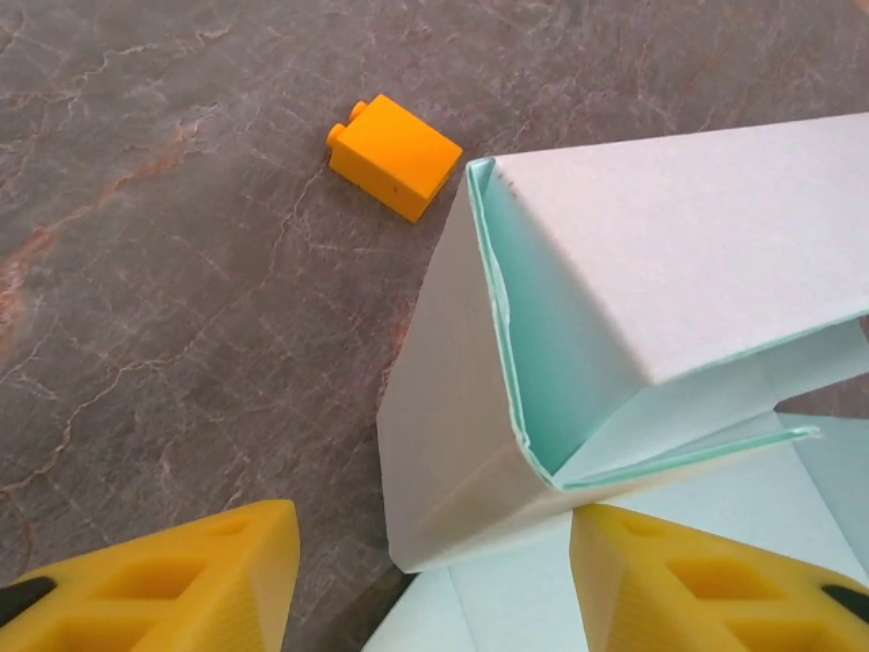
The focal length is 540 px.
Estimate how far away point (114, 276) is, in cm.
15.5
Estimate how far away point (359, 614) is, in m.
0.141
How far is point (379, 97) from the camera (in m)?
0.200
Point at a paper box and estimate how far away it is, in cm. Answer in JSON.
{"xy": [626, 302], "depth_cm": 6.7}
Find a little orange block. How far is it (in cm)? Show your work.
Location: (387, 150)
Opposite edges: (348, 126), (440, 187)
Apparent size = √((440 − 348)² + (187 − 126)²) = 110 px
Real size ≈ 3.9 cm
Depth = focal length × real size / apparent size = 540 × 3.9 / 110 = 19.1 cm
